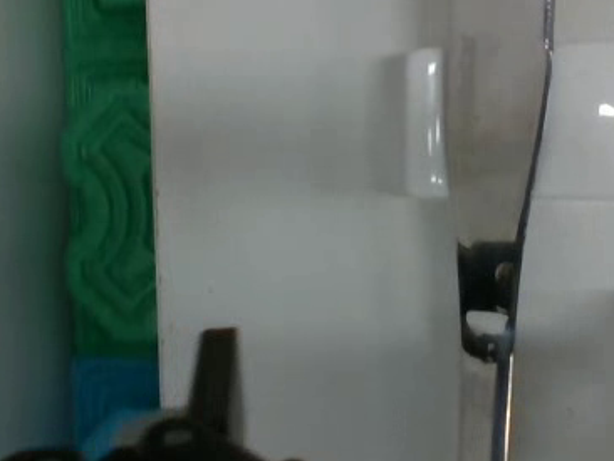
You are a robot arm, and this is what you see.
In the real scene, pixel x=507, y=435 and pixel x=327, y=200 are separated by 65 mm, point to point.
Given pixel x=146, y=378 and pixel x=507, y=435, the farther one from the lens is pixel x=146, y=378.
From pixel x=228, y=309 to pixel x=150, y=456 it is 111 mm.
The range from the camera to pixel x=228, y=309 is 243 mm.
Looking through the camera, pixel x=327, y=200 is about 234 mm away.
